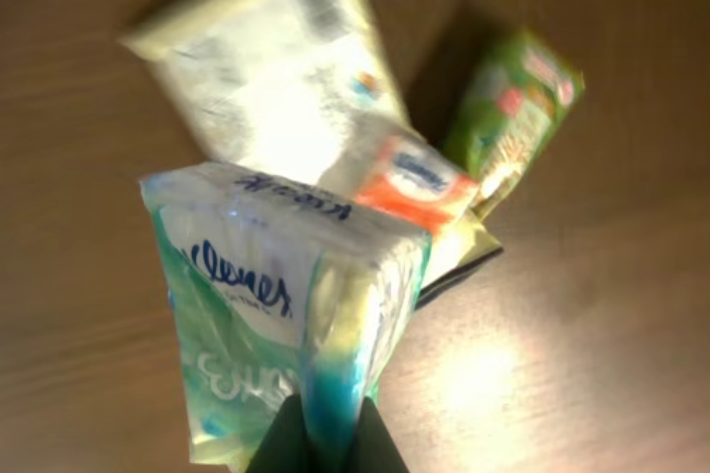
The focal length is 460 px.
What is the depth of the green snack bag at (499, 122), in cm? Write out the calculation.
Real size ≈ 5.7 cm
Opposite edges: (465, 97), (538, 150)
Size in pixels = √((538 − 465)² + (150 − 97)²) = 90 px
Distance = focal length × real size ÷ size in pixels = 460 × 5.7 ÷ 90 = 29.1 cm
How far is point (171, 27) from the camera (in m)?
0.25
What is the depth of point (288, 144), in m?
0.26
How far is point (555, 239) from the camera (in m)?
0.35
